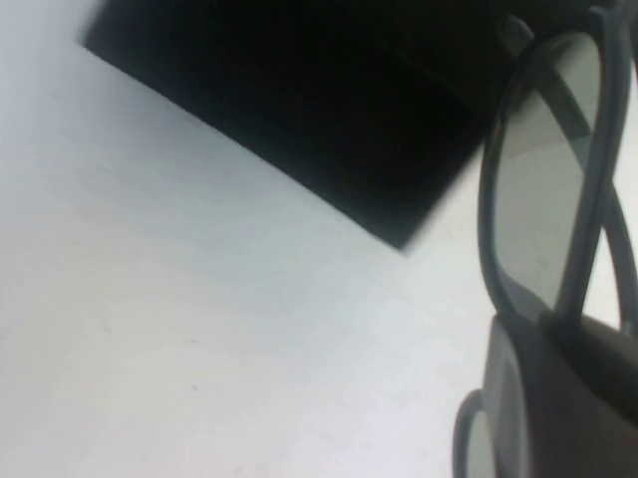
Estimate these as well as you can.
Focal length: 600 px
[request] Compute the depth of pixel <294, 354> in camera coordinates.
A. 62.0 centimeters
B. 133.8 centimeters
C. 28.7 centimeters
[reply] C.
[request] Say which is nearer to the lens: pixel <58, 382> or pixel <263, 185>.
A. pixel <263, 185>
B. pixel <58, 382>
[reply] A.
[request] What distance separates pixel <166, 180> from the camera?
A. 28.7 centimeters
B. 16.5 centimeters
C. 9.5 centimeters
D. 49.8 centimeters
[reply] A.
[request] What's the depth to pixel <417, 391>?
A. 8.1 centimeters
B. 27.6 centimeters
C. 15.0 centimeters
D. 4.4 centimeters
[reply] B.
